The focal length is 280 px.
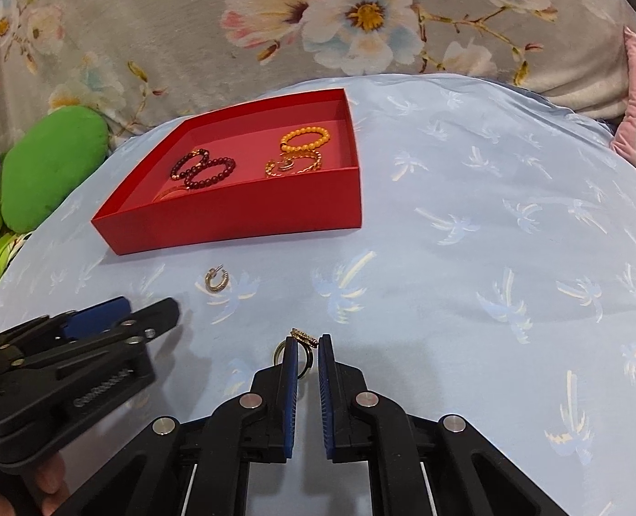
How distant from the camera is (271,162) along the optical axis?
0.283 meters

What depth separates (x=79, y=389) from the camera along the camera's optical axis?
5.8cm

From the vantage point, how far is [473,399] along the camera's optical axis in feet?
0.367

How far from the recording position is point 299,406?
0.414ft

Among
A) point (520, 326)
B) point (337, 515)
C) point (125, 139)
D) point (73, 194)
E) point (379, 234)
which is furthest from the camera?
point (125, 139)

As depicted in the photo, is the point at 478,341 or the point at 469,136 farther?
the point at 469,136

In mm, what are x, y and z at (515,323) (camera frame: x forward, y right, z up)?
(134, 118, -36)

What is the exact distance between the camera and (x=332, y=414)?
73 mm

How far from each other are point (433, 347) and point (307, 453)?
8.4 centimetres

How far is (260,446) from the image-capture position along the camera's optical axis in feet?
0.199

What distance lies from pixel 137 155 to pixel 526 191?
0.581 m

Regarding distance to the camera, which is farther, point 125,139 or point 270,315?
point 125,139

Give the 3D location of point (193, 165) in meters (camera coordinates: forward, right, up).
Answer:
(0.337, -0.165, 0.126)

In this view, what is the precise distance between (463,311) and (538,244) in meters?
0.101

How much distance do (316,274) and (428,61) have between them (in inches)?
20.62

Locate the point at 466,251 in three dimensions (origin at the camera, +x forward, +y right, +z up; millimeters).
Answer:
(176, 102, 6)

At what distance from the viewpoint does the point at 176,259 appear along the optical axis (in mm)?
211

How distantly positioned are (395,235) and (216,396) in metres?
0.155

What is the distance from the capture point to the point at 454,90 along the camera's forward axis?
1.142 feet

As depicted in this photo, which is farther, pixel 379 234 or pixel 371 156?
pixel 371 156

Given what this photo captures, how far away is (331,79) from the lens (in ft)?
1.412

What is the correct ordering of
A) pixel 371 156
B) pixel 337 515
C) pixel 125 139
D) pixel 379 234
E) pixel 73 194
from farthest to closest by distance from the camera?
pixel 125 139
pixel 73 194
pixel 371 156
pixel 379 234
pixel 337 515

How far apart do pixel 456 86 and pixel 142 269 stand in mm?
505
